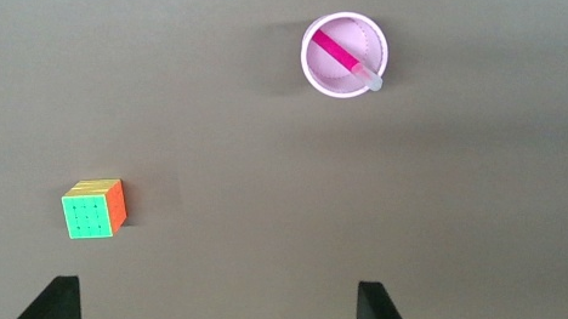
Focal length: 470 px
From the camera's view, which way should the colourful cube at (95, 210) not be slid if it is meant to get closer to the pink cup sideways: right or left?
Left
If the picture were flipped upside down, would the pink cup be above the colourful cube at (95, 210)?
No
When the colourful cube at (95, 210) is dragged toward the photo's centre, which side of it leads, right or left?
Right
